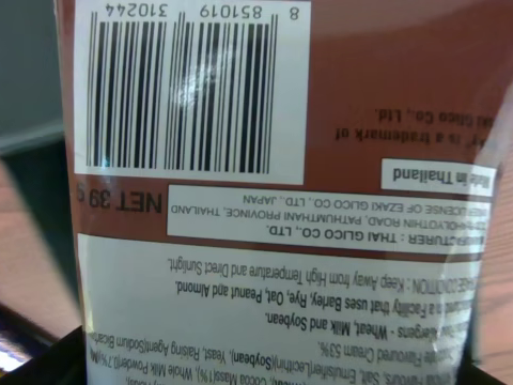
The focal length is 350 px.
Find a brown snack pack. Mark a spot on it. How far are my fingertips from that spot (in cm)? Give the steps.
Where the fingertips would meet: at (246, 315), depth: about 9.5 cm
Brown snack pack: at (333, 160), depth: about 5.3 cm
Forward = object depth - fingertip depth = 5.3 - 9.5 = -4.2 cm
Right of the fingertips: about 1.4 cm
Down from the fingertips: about -3.9 cm
Distance = sqrt(forward^2 + right^2 + down^2) = sqrt((-4.2)^2 + 1.4^2 + (-3.9)^2) = 5.9 cm
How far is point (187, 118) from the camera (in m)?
0.055
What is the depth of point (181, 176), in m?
0.055
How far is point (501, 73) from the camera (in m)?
0.051
